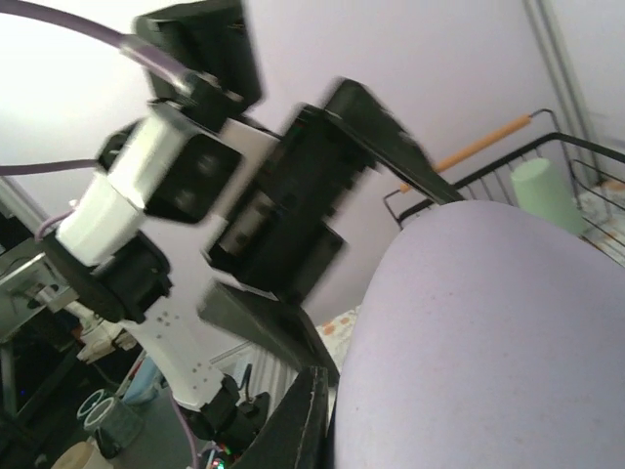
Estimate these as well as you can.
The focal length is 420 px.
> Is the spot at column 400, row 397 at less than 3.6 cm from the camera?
No
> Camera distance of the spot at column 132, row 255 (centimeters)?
It's roughly 51.4 cm from the lens.
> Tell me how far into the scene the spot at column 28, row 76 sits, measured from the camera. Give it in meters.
Its depth is about 0.787 m.
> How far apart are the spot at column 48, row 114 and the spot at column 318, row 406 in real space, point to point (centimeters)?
About 92.7 cm, straight-line.
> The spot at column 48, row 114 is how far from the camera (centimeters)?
I'd say 81.4 cm.
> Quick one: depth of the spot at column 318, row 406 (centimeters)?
That's 7.1 cm.
